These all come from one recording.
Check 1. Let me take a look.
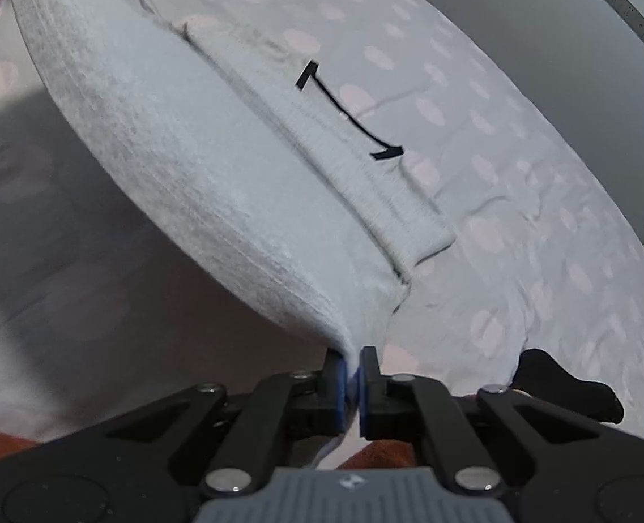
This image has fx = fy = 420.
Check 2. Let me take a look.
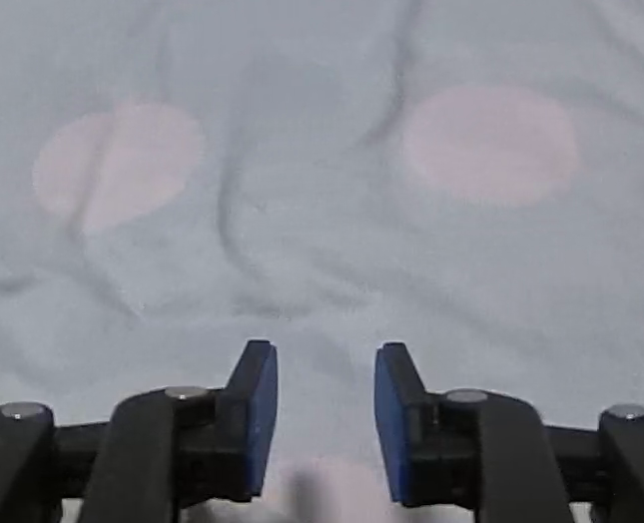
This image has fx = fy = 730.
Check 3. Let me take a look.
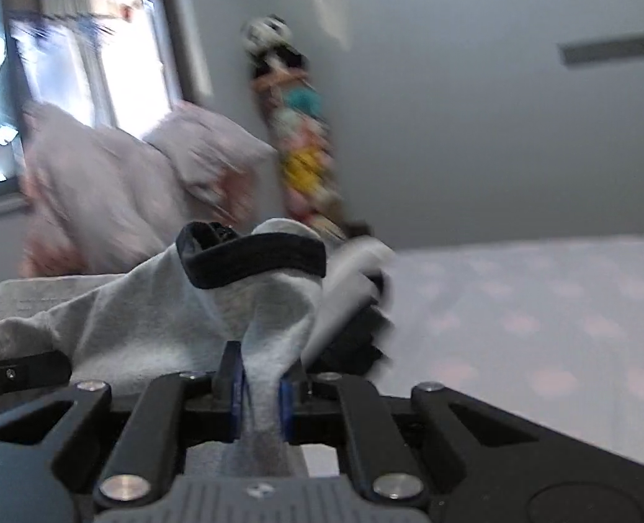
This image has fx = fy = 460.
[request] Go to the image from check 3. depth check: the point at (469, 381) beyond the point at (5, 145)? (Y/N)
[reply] N.
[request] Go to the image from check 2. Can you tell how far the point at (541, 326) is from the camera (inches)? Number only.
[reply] 8.6
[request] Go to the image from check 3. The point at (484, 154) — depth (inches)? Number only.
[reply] 72.3
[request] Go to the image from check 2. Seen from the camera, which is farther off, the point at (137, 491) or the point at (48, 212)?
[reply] point at (48, 212)
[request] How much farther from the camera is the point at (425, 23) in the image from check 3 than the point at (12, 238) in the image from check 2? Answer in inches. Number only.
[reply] 60.7
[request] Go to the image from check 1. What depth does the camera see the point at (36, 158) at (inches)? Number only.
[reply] 12.9
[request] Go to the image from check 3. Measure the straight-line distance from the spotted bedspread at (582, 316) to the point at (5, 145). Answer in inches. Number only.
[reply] 69.8
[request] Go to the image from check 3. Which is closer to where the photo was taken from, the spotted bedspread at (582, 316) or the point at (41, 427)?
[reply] point at (41, 427)
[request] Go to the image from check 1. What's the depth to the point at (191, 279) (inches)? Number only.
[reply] 14.1
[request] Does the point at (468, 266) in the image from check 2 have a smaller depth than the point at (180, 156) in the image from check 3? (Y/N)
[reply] Y.
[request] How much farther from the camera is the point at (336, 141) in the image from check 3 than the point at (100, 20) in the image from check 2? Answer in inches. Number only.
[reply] 72.9
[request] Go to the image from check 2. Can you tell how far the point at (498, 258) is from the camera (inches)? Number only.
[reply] 9.2
